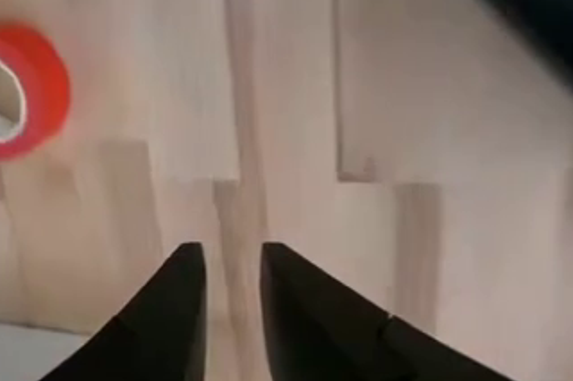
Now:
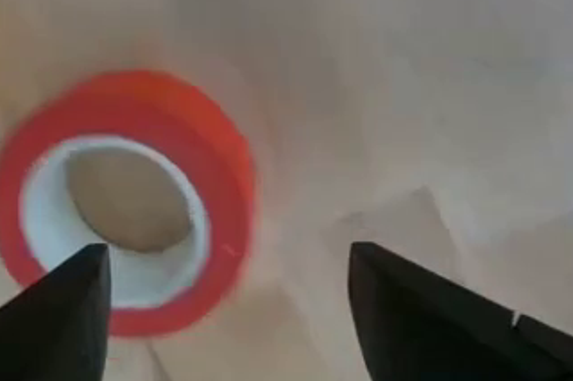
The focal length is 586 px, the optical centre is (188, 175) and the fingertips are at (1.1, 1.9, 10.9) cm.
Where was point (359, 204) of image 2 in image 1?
[115, 135]
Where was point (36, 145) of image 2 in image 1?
out of view
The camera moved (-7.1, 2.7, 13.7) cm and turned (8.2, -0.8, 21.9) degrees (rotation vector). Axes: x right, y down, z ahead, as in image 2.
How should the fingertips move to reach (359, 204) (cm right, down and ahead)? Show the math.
Match in image 1: (115, 135)
Lens distortion: small
With the camera's turn undone = (115, 135) rotated by (-8.2, 0.8, -21.9) degrees = (129, 246)
Shift in x = 129 − 359 = -230 px
Pixels from centre = 129 − 188 = -59 px
Depth = (focal length × move right − pixels from centre × move ahead) / shift = (586 × (-7.1) − (-59) × 13.7) / (-230) = (-4160.6 − (-808.3)) / (-230) = -3352.3 / (-230) = 14.6 cm
Right of the camera = (x − centre x) × depth / focal length = (359 − 188) × 14.6 / 586 = 4.3 cm
Down from the camera = (y − centre y) × depth / focal length = (204 − 175) × 14.6 / 586 = 0.7 cm
Offset = (right, down, depth) − fingertips = (4.3, 0.7, 14.6) − (1.1, 1.9, 10.9) = (3.2, -1.2, 3.7) cm
Between the fingers? no
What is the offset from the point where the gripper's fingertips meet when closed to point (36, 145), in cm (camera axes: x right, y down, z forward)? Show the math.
Match in image 1: out of view, so can't triangulate
Estimated depth ≈ 13.6 cm
Right of the camera = (x − centre x) × depth / focal length = (36 − 188) × 13.6 / 586 = -3.5 cm
Down from the camera = (y − centre y) × depth / focal length = (145 − 175) × 13.6 / 586 = -0.7 cm
Offset = (right, down, depth) − fingertips = (-3.5, -0.7, 13.6) − (1.1, 1.9, 10.9) = (-4.6, -2.6, 2.7) cm
Between the fingers? no
